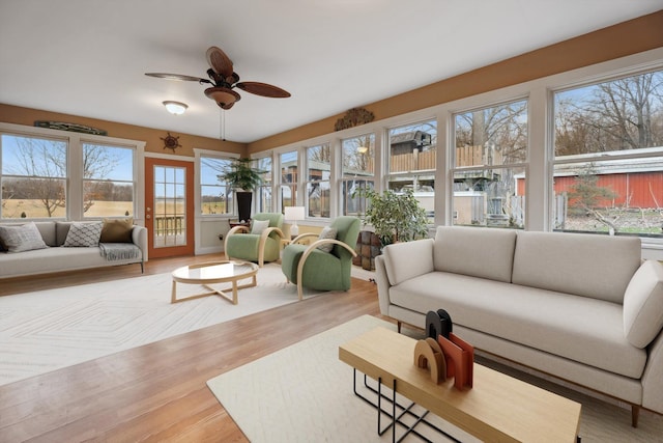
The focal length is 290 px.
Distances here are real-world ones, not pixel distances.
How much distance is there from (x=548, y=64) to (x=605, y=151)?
977 mm

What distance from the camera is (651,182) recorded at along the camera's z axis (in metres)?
2.38

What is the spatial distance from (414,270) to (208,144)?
5704mm

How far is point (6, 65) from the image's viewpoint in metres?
3.12

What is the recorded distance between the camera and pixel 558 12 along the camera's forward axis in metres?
2.28

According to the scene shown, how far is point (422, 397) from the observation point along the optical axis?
3.70ft

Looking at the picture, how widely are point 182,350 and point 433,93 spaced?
12.5ft

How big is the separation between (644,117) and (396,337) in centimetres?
284

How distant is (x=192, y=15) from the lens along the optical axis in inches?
90.8

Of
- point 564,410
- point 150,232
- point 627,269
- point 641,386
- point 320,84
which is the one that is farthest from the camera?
point 150,232

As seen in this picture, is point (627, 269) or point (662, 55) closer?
point (627, 269)

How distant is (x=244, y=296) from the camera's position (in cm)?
340

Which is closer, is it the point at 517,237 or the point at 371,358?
the point at 371,358

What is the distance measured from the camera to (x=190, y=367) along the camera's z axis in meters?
1.95

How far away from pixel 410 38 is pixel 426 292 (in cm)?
225

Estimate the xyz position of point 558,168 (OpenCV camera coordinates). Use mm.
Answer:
(2220, -516, 2803)

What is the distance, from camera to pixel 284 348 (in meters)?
2.22

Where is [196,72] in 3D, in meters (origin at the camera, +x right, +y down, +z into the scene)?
(-1.56, -1.72, 3.31)

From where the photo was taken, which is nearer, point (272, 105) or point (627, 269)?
point (627, 269)

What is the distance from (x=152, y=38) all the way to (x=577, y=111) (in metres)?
4.02

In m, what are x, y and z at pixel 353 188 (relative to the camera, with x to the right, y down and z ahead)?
(0.37, -0.55, 4.77)

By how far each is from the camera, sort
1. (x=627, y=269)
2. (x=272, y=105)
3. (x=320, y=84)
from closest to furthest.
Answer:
1. (x=627, y=269)
2. (x=320, y=84)
3. (x=272, y=105)

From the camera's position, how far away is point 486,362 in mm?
2027
